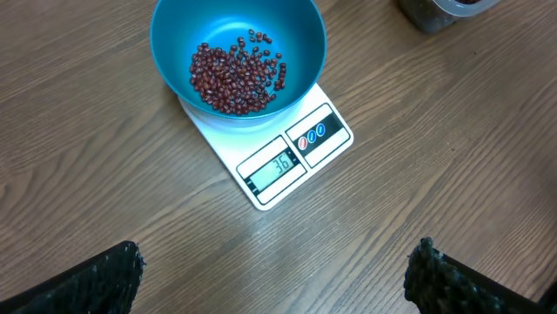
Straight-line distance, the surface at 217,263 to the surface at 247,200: 7.8 cm.
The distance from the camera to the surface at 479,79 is 41.8 cm.
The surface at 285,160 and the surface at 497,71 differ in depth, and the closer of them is the surface at 285,160.
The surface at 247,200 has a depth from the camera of 33.6 cm.
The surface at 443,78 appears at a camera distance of 41.0 cm.
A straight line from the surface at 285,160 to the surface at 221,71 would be 12.3 cm long.
